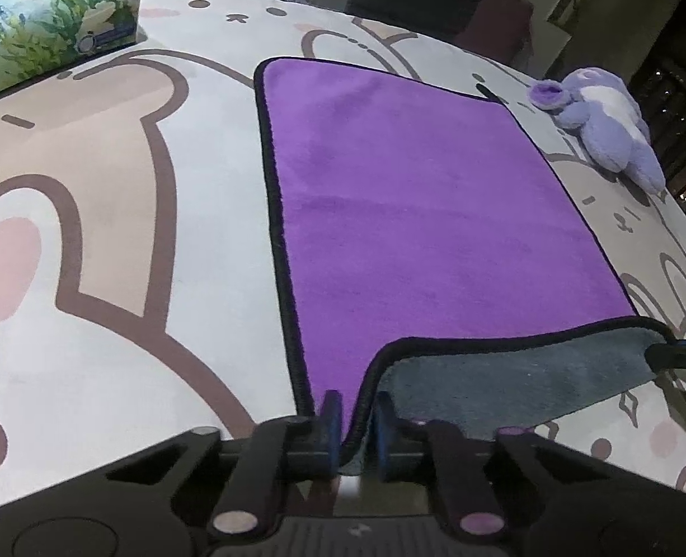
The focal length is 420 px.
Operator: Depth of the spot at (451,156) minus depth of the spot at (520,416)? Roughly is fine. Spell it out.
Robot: thirteen centimetres
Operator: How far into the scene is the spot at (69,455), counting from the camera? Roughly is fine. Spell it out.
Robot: thirteen centimetres
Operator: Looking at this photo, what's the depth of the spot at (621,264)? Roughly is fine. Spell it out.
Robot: thirty-four centimetres
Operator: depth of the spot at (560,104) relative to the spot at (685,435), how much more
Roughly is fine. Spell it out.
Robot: twenty-four centimetres
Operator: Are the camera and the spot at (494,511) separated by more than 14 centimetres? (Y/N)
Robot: N
